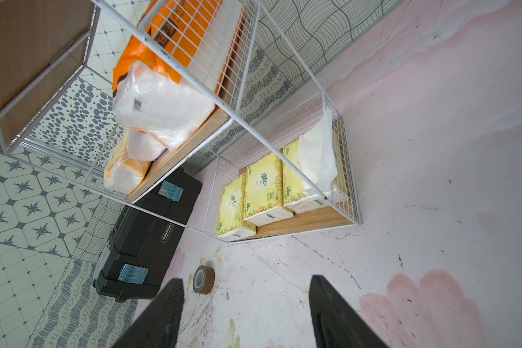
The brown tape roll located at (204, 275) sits 0.423 meters from the gripper's fingertips.
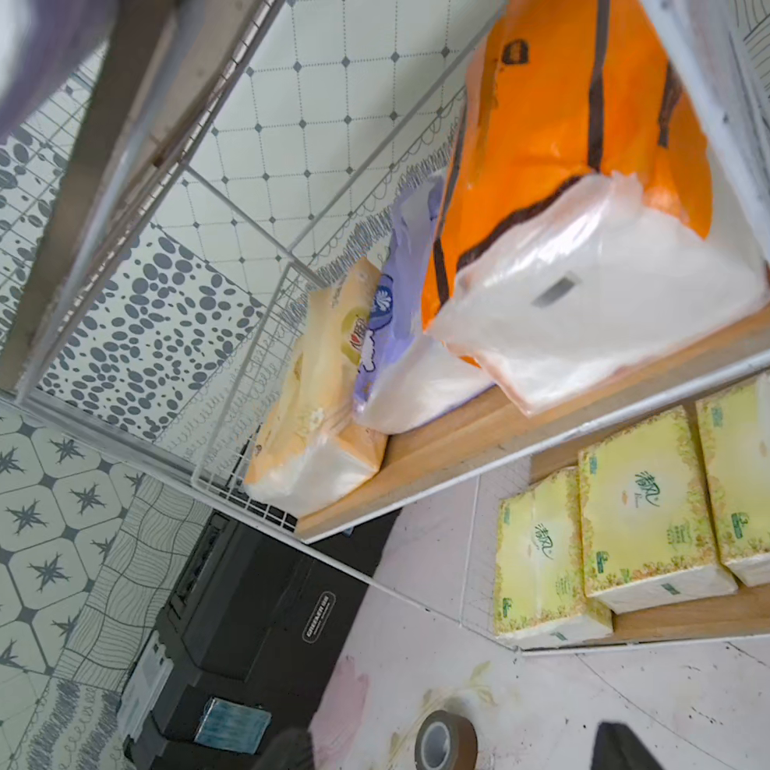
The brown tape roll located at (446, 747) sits 0.416 meters from the gripper's fingertips.
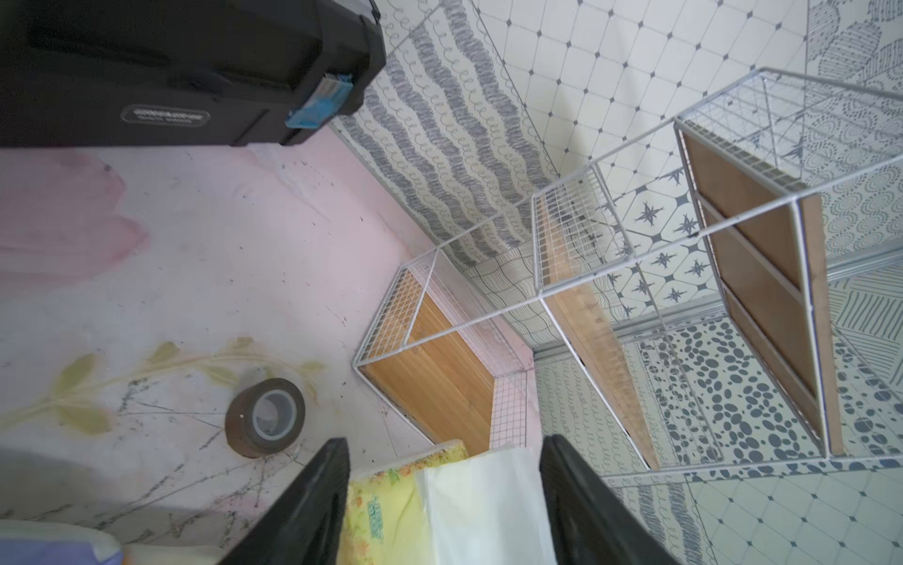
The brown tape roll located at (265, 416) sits 0.233 meters from the gripper's fingertips.
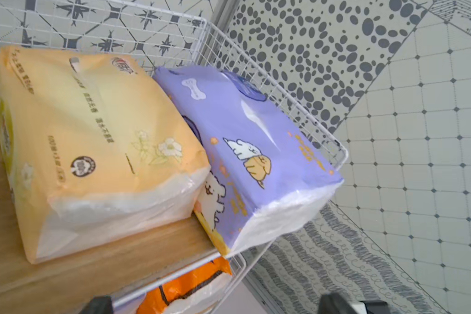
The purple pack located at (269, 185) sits 0.094 meters from the gripper's fingertips.
